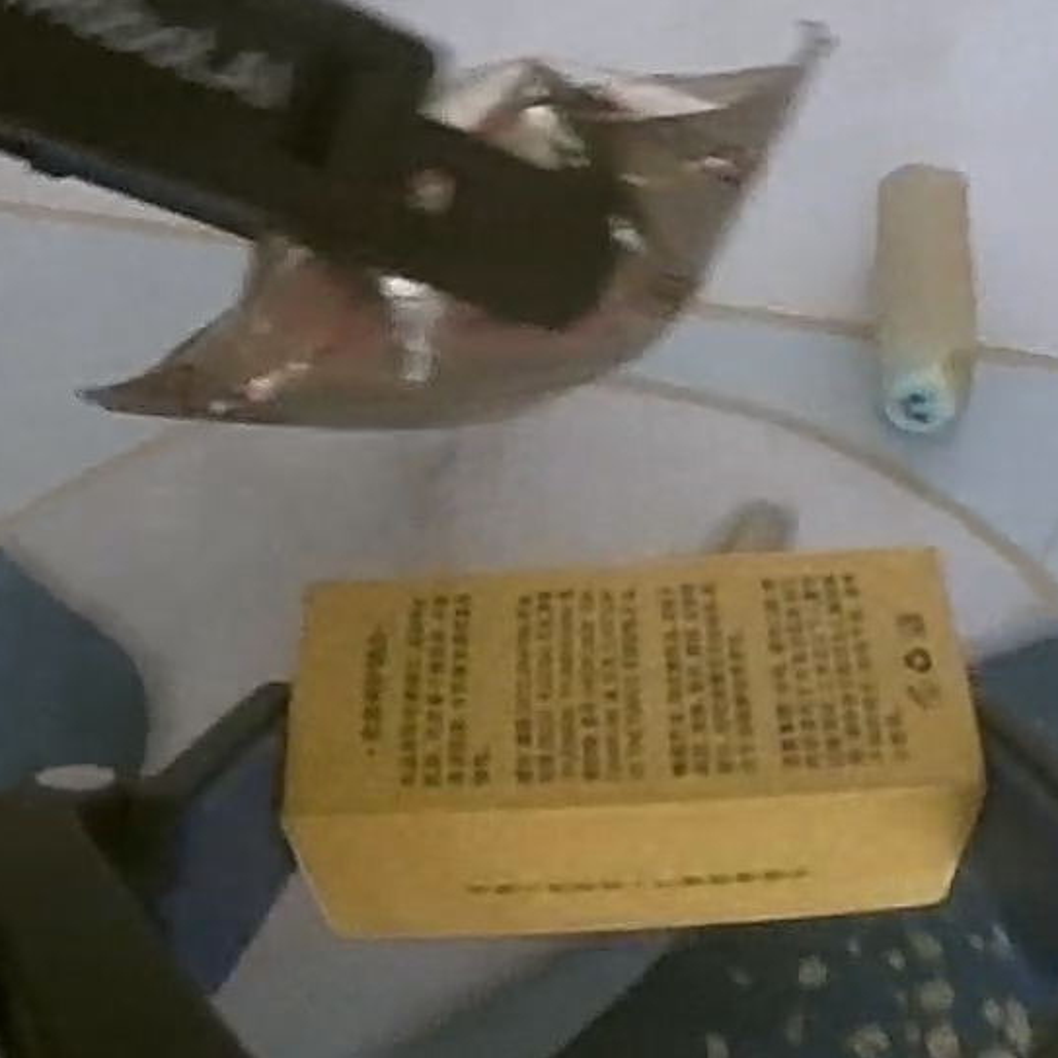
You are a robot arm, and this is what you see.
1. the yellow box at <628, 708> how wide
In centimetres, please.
3.1 centimetres
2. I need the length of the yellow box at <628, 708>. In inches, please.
2.1 inches
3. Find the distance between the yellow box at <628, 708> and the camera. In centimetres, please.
11.1 centimetres
